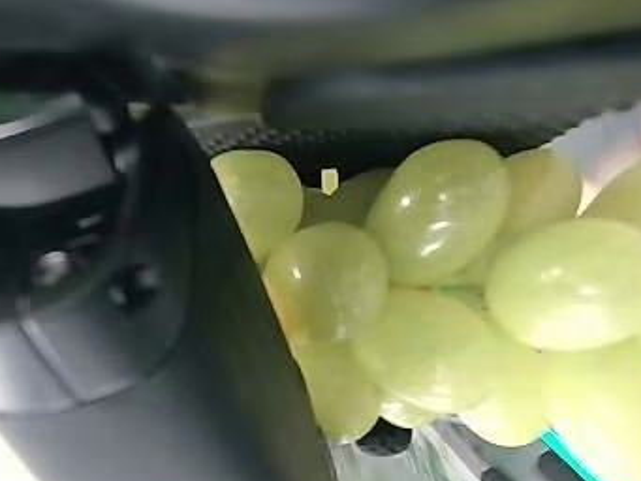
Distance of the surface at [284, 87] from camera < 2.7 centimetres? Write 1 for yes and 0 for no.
0
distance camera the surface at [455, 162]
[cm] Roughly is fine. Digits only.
10
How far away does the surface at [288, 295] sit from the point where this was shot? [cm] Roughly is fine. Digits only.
10
